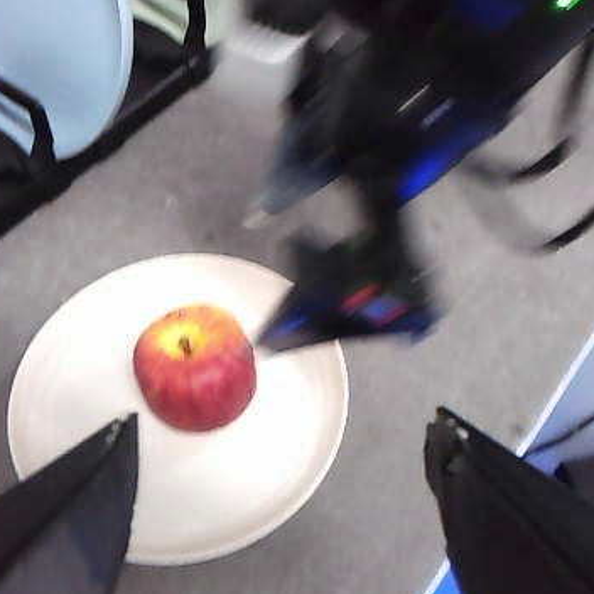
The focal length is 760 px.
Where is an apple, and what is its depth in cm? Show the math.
Pixel: (193, 355)
Edge pixels: (176, 309), (216, 428)
Size in pixels = sqrt((216 - 176)**2 + (428 - 309)**2) = 126 px
Actual size ~ 7.4 cm
Depth = focal length * actual size / size in pixels = 760 * 7.4 / 126 = 44.6 cm
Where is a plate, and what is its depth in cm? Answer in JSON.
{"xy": [31, 0], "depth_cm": 56.0}
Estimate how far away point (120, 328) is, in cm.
51.0
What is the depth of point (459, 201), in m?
0.571
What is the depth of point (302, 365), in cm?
49.3
